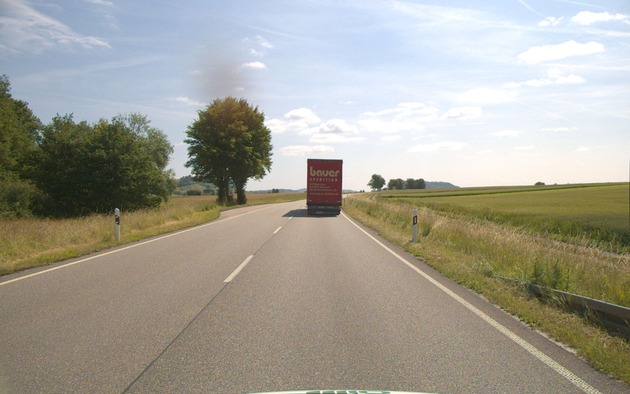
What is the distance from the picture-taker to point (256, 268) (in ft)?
36.8

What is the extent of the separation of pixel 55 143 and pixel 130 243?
54.1 m

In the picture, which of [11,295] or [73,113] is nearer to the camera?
[11,295]

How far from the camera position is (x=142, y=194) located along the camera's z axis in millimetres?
61430

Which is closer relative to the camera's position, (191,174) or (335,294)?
(335,294)

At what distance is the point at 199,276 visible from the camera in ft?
33.0

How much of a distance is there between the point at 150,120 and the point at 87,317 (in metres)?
69.6

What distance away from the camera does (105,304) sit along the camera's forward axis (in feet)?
24.2

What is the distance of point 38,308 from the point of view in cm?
725

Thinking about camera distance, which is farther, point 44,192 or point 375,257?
point 44,192

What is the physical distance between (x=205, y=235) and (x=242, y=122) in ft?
160

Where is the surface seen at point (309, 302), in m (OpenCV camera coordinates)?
(-0.16, 1.49, 7.64)

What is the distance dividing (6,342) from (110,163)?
5687 centimetres

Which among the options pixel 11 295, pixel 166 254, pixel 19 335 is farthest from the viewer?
pixel 166 254

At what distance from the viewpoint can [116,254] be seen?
13.7m

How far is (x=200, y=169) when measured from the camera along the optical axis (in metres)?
74.2

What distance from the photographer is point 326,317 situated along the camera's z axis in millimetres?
6771

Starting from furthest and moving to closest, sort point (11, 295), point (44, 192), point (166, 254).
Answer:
point (44, 192), point (166, 254), point (11, 295)

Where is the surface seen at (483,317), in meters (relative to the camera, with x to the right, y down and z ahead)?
(2.10, 1.51, 6.80)

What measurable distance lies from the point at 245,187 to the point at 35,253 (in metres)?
58.3

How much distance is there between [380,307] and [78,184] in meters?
58.7

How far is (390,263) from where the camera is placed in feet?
40.4

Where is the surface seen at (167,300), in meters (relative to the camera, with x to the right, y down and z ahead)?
(-2.21, 1.48, 7.69)
